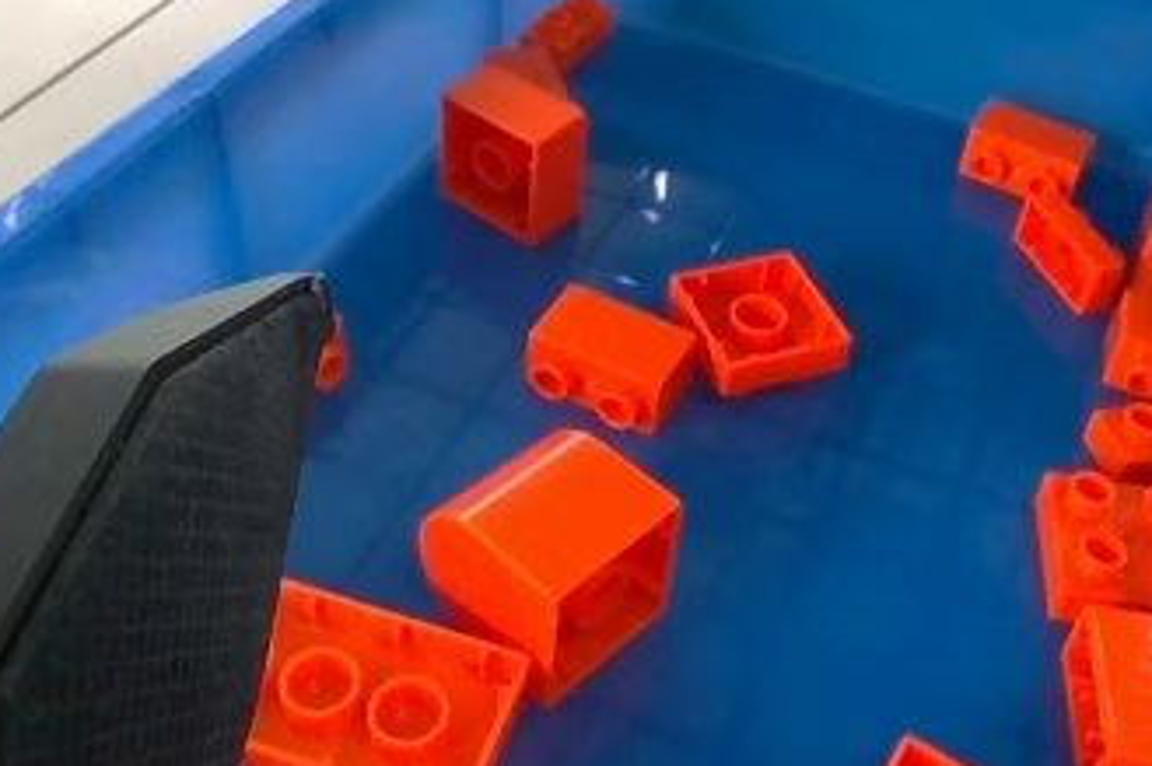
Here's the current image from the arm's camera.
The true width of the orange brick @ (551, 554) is 3.6 centimeters.
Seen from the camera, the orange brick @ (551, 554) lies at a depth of 21.4 centimeters.
